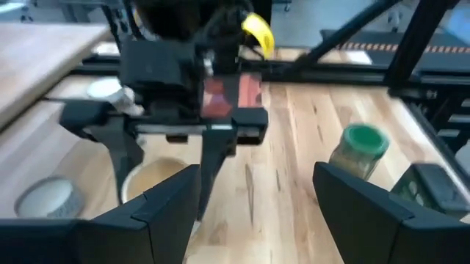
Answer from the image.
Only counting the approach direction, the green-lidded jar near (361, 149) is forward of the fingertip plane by 11.8 cm.
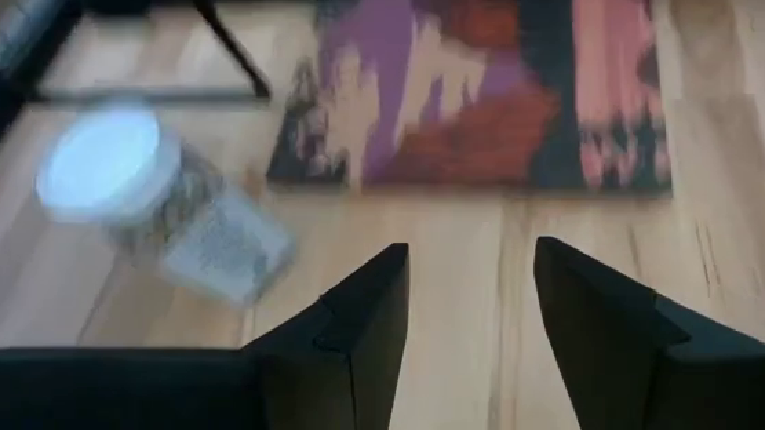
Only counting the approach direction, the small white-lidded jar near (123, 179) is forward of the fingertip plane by 3.8 cm.
